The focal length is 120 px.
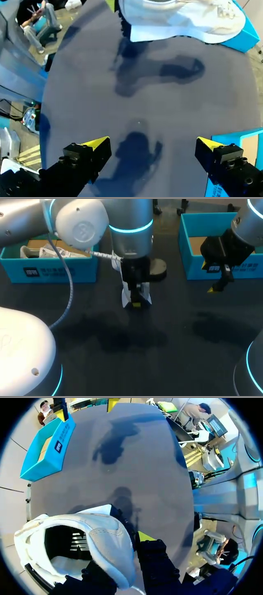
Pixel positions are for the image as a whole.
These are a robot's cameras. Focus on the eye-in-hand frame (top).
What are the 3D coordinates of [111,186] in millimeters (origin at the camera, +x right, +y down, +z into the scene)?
(-81, 285, 310)

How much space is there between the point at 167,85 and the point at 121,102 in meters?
0.160

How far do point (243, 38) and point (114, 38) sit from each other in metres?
0.579

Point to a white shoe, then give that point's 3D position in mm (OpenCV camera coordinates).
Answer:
(188, 7), at (79, -139, 127)

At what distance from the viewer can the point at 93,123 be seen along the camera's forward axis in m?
0.361

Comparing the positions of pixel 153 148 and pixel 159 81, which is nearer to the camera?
pixel 153 148

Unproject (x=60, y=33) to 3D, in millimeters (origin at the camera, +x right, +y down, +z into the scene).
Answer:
(-1188, -996, 1464)

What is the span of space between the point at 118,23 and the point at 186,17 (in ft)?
1.302

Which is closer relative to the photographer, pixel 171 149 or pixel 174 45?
pixel 171 149

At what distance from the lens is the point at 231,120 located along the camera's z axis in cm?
32.5

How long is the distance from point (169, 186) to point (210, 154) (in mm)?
331

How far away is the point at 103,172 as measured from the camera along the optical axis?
0.323 metres

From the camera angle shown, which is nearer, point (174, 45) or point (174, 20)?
point (174, 20)

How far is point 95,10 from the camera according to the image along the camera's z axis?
49.2cm

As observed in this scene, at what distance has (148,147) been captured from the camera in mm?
334

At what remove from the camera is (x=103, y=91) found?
0.382 m

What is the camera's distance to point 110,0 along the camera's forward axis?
158 mm

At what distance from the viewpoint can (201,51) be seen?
39.6cm
